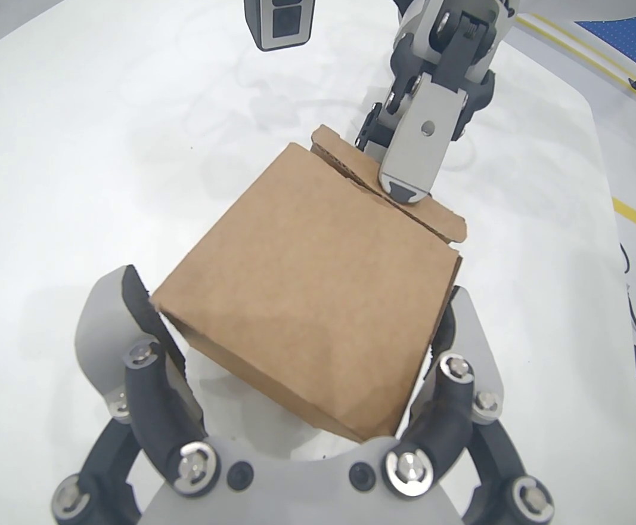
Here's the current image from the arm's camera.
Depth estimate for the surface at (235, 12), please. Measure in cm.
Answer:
About 27.9 centimeters.
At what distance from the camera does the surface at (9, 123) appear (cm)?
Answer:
It's about 16.9 centimeters away.
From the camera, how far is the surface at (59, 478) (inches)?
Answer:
It's roughly 4.2 inches from the lens.
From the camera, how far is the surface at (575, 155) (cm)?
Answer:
About 34.5 centimeters.
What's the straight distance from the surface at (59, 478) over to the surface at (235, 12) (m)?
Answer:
I'd say 0.386 meters.
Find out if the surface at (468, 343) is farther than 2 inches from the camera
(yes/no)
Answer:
yes
